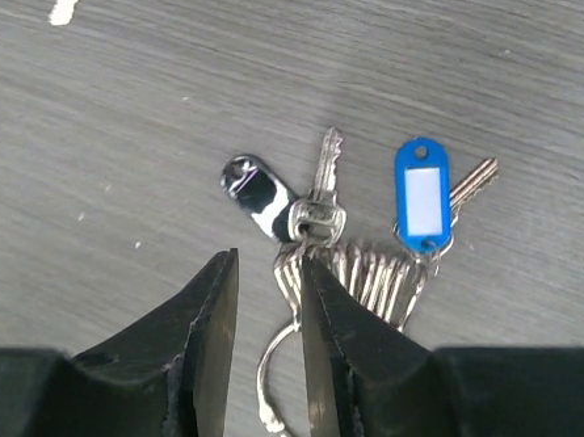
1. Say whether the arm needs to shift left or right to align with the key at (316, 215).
right
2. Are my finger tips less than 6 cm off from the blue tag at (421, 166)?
nope
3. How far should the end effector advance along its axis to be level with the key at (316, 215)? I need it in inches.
2.6 in
